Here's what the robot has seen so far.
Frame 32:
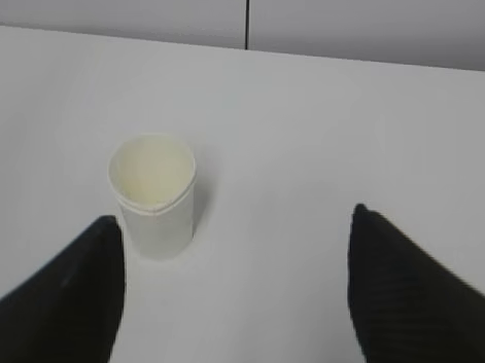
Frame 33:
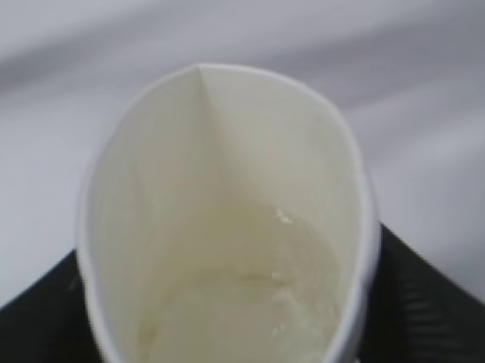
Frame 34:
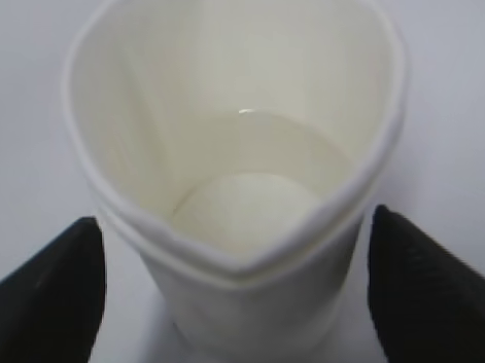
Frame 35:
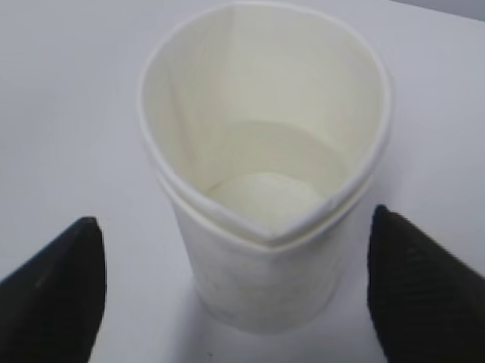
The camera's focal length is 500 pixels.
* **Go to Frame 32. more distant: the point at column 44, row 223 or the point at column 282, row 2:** point at column 282, row 2
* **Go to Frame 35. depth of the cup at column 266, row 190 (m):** 0.22
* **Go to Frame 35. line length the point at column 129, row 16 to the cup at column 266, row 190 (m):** 0.16
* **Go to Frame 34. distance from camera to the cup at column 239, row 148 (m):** 0.19
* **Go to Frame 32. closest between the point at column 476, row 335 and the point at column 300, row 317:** point at column 476, row 335
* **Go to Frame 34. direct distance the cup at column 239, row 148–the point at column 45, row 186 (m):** 0.08
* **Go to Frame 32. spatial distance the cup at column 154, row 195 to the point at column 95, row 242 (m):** 0.34
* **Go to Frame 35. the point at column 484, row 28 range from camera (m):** 0.29
